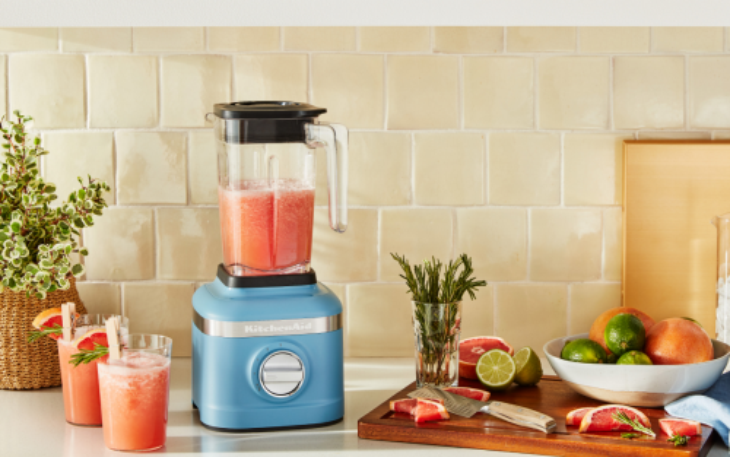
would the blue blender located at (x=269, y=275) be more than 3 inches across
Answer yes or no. Yes
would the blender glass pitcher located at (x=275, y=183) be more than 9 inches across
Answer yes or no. No
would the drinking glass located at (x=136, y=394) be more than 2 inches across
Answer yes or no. Yes
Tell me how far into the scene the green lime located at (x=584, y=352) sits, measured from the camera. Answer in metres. Roughly 1.545 metres
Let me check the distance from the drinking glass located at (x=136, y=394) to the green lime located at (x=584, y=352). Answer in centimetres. Roughly 54.8 centimetres
